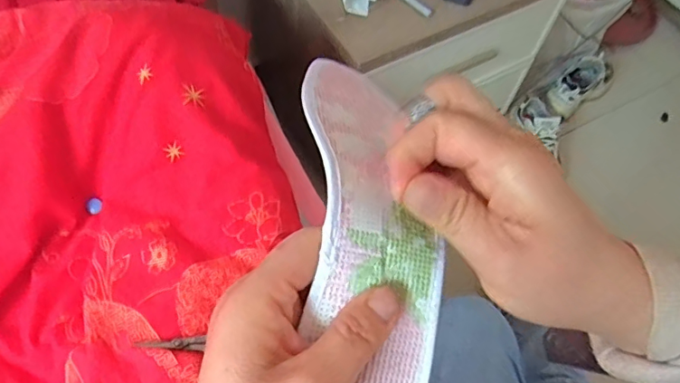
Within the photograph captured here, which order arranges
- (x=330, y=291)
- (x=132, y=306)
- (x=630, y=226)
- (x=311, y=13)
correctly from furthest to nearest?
(x=630, y=226) → (x=311, y=13) → (x=132, y=306) → (x=330, y=291)

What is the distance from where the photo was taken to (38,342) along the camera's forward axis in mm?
502

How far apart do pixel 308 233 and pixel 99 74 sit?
0.426 m

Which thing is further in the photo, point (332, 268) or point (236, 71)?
point (236, 71)

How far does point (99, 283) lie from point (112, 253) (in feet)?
0.106

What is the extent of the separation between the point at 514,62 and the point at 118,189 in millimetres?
893

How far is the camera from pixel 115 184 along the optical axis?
548 millimetres

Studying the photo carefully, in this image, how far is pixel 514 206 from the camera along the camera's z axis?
0.716 ft

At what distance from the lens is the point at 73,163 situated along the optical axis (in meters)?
0.553

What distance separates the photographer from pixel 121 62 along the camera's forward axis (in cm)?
55.6

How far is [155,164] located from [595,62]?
118.0cm

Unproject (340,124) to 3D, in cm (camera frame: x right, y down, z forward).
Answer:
(0.0, -3.6, 28.4)

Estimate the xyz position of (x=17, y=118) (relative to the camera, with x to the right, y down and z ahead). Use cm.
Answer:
(-33.7, -7.6, 53.9)

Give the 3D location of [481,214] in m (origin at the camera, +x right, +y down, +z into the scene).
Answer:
(0.061, 0.010, 0.225)

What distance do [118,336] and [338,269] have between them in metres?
0.338

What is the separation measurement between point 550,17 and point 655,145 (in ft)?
2.142

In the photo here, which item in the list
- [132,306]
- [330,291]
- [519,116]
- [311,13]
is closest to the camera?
[330,291]

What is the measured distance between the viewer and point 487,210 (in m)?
0.227

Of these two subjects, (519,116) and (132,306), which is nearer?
(132,306)

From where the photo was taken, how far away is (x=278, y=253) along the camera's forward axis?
0.223 meters

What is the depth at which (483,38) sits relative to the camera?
108.2 centimetres

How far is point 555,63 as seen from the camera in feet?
4.242

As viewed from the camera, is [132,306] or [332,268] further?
[132,306]
